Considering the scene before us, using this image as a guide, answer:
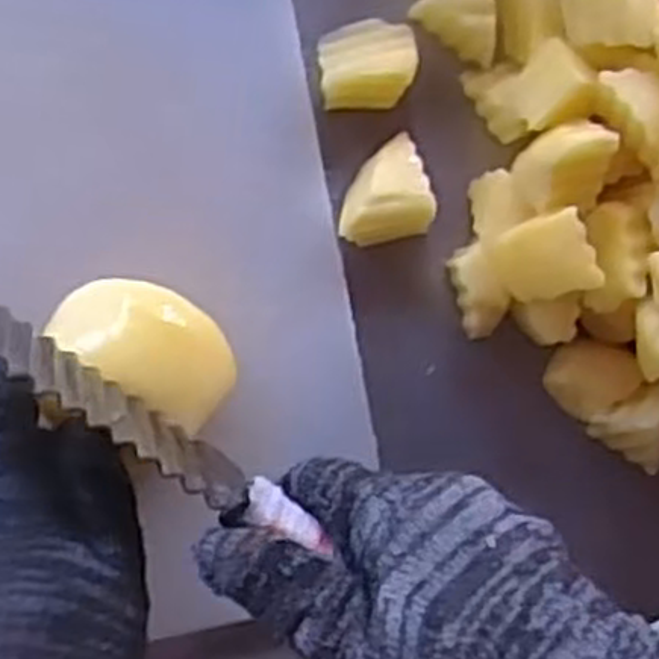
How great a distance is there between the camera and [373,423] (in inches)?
15.53

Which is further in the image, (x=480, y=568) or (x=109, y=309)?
(x=109, y=309)

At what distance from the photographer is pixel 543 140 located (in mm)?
370

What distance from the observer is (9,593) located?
29.6 centimetres

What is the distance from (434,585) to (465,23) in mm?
193

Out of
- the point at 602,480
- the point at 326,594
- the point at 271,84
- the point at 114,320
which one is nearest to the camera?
the point at 326,594

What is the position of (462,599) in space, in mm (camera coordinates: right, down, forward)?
(34, 69, 294)

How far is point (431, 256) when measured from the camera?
1.336ft

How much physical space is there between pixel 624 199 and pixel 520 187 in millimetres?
37

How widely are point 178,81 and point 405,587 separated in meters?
0.187

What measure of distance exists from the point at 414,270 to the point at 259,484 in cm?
11.8

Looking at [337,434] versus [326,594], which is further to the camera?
[337,434]

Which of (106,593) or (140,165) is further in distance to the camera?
(140,165)

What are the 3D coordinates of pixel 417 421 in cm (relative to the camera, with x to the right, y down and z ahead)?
(3.1, 3.3, 40.3)

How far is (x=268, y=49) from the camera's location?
1.262 ft

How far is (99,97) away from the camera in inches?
14.80

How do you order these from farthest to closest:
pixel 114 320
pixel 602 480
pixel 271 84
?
pixel 602 480, pixel 271 84, pixel 114 320

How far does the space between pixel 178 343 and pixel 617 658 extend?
158 mm

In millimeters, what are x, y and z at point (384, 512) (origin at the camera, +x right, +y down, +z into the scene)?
(15, 50, 309)

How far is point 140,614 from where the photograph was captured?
1.037 feet

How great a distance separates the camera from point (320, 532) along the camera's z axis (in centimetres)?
31.7

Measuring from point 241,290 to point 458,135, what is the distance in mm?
108

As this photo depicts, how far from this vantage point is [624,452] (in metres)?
0.406
